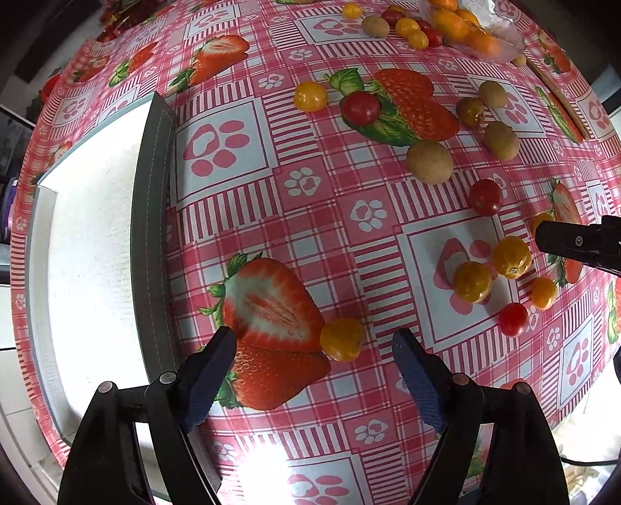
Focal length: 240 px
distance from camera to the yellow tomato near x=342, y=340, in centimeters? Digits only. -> 10.5
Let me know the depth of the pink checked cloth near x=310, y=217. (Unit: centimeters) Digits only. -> 12.6
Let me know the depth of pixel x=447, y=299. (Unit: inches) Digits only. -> 4.6
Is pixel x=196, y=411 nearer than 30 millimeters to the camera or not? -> Nope.
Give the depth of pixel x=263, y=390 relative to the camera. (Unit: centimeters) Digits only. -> 12.0
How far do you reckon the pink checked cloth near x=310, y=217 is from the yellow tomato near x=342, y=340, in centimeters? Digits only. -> 6.5
